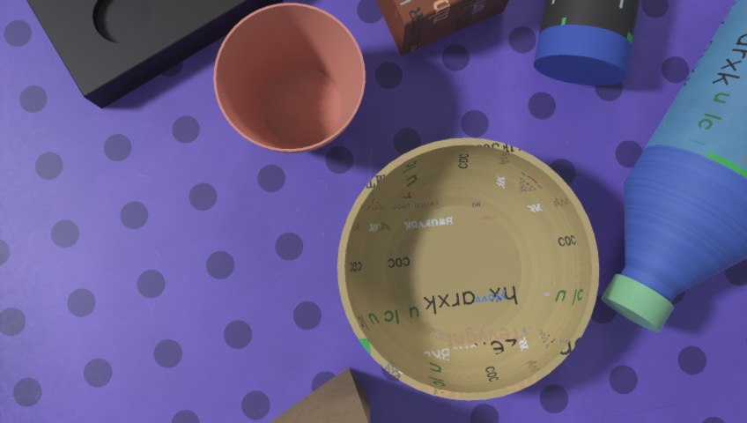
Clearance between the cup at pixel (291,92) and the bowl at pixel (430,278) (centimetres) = 2.5
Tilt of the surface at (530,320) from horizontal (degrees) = 46
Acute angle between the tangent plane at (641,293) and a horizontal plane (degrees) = 17
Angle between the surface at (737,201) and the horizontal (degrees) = 8
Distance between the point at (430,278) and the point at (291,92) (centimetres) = 12.0
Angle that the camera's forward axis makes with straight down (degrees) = 5
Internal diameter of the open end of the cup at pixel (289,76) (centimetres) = 6.6
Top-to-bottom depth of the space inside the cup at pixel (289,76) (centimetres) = 5.9
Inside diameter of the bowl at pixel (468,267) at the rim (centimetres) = 11.2
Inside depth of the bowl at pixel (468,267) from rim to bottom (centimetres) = 4.2
